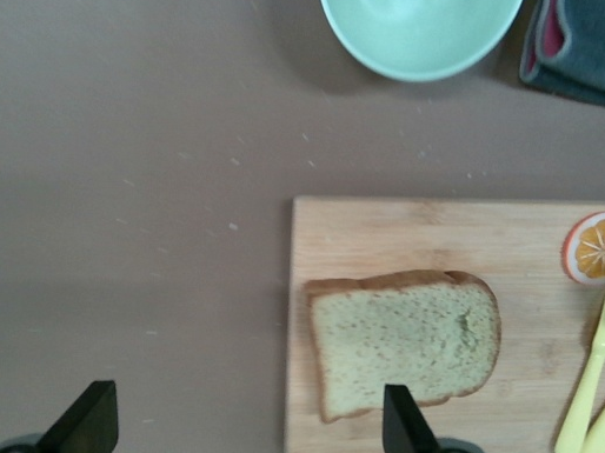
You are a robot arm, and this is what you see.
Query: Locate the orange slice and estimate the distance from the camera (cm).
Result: (x=603, y=247), 34.9cm
